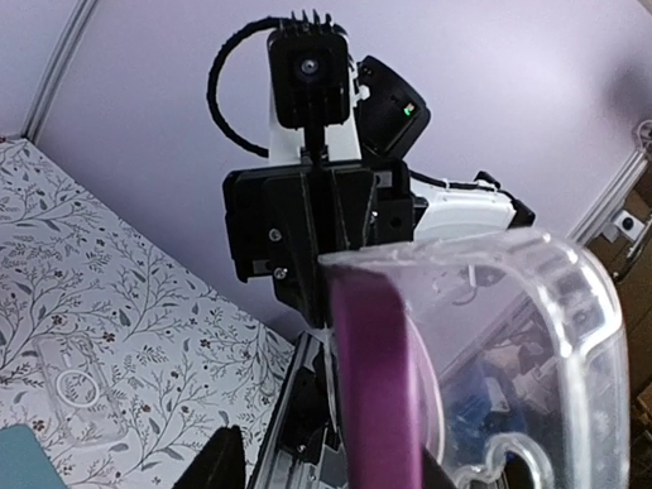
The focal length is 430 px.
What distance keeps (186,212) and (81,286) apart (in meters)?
0.273

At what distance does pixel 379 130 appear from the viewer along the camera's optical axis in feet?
0.935

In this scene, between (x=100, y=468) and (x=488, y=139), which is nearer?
(x=100, y=468)

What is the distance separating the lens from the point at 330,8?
648mm

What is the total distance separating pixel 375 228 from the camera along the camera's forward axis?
0.779 ft

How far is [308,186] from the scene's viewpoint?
20.4 centimetres

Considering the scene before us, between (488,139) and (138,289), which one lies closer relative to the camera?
(138,289)

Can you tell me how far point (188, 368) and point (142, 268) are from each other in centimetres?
20.8

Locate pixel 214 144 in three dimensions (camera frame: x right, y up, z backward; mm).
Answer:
(-200, 178, -740)

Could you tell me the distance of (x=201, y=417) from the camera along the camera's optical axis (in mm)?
522

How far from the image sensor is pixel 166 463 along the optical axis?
1.417 ft

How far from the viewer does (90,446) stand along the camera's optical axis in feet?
1.257

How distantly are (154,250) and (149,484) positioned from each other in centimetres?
45.1

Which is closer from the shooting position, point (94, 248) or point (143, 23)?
point (94, 248)

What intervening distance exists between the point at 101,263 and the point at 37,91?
0.433 m

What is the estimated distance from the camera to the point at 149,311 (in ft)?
2.031

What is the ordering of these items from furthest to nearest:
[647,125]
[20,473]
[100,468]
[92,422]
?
[647,125], [92,422], [100,468], [20,473]

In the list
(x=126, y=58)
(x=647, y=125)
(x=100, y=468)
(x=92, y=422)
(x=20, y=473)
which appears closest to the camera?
(x=20, y=473)

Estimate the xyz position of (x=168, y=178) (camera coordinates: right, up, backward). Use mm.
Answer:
(-296, 123, -769)

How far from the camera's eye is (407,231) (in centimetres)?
24.2

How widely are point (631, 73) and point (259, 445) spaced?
87.6cm

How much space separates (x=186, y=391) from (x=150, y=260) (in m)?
0.275

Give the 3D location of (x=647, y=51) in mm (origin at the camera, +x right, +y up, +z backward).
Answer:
(602, 350, -591)
